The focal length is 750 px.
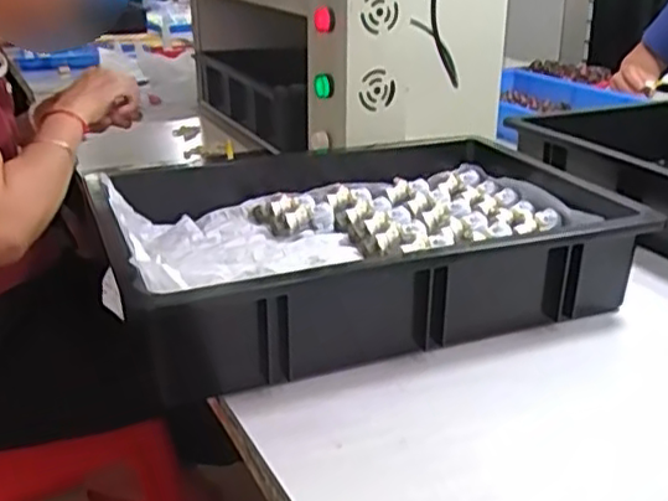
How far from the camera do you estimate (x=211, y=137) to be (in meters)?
1.25

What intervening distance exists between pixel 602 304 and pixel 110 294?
0.43m

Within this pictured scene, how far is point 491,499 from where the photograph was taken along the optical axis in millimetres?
443

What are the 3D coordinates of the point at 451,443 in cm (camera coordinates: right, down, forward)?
(7.7, 12.7, 49.1)

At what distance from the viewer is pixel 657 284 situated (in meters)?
0.71

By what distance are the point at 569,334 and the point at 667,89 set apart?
3.136 feet

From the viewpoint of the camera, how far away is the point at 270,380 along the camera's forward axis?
0.55 meters

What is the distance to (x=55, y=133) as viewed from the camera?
3.015ft

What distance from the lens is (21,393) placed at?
0.96m

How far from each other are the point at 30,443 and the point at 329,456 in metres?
0.65

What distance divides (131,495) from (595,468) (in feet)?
3.35

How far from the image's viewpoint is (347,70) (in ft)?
2.90

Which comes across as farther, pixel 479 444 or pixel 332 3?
pixel 332 3

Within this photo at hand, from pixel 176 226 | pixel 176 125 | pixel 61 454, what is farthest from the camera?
pixel 176 125

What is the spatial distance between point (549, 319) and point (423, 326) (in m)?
0.13

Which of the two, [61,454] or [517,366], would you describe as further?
[61,454]

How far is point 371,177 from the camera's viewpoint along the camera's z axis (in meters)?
0.82

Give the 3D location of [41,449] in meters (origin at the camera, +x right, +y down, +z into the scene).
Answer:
(-0.384, 0.261, 1.000)

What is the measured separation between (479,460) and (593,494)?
0.232 feet

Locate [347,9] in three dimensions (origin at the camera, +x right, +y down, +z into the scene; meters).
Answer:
(0.015, -0.268, 0.835)

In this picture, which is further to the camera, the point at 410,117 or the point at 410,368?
the point at 410,117

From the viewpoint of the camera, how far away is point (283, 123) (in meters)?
1.08

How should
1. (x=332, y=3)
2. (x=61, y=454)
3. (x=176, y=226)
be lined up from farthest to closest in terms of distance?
(x=61, y=454)
(x=332, y=3)
(x=176, y=226)
